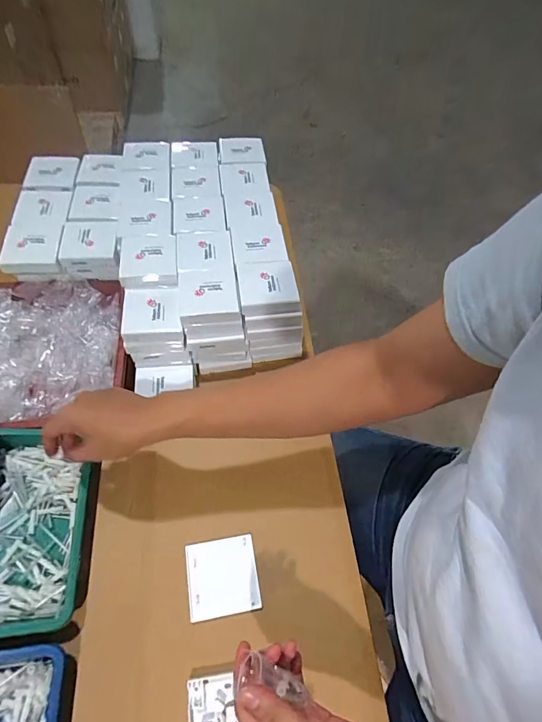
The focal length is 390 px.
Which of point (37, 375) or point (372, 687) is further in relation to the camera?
point (37, 375)

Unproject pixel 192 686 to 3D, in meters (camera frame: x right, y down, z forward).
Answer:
(-0.086, 0.356, 0.414)

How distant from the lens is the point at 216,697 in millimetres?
412

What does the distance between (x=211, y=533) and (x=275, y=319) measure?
312 mm

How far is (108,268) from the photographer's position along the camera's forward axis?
2.136 ft

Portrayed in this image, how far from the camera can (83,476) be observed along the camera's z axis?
20.89 inches

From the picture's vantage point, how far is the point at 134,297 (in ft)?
1.935

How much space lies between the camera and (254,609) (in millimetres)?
463

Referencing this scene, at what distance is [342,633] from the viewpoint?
18.02 inches

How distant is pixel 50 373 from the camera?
614mm

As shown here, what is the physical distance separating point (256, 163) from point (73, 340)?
45.7cm

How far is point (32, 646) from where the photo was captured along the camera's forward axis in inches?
16.10

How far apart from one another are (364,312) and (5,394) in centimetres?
142.8

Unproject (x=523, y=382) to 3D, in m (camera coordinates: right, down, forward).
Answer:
(0.162, 0.014, 0.254)

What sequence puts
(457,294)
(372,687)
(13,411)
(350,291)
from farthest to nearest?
(350,291) > (13,411) > (372,687) > (457,294)

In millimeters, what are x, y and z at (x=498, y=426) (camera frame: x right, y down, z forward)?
(158, 46, 274)

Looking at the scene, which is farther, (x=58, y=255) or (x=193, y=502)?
(x=58, y=255)

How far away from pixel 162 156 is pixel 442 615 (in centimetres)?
79.4

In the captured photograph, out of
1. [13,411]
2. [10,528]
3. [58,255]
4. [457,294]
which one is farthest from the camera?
[58,255]

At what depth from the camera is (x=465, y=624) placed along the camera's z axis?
281 millimetres

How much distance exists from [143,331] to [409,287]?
1603 mm

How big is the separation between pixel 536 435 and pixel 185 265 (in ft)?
1.669

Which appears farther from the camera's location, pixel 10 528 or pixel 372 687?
pixel 10 528
